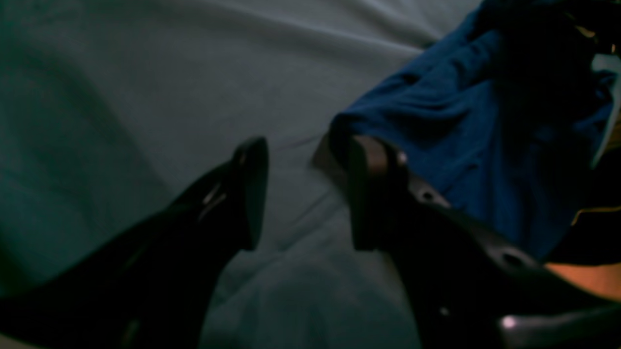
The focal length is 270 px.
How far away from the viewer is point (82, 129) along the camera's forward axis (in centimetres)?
17.7

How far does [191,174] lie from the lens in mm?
189

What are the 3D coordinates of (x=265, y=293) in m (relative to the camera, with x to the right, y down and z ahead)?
(-0.031, 0.083, 0.186)

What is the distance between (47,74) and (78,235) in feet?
0.362

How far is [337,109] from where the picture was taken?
0.230 m

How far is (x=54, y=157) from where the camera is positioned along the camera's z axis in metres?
0.170

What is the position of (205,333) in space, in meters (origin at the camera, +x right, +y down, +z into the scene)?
(-0.068, 0.104, 0.173)

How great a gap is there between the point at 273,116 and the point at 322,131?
0.138 feet

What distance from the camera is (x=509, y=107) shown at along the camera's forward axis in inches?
10.07

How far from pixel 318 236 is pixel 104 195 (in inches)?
5.75

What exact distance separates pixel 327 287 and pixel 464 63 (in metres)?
0.240

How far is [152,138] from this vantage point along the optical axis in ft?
0.614

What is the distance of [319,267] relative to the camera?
0.199 metres

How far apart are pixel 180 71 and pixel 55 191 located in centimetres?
11.3

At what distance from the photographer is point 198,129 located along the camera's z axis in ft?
0.645

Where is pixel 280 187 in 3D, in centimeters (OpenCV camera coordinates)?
(-2.3, 1.0, 20.4)

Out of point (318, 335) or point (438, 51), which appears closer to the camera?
point (318, 335)

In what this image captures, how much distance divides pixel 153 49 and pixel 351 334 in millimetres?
257

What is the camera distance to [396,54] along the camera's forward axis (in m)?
0.261

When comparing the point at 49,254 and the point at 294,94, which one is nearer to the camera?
the point at 49,254
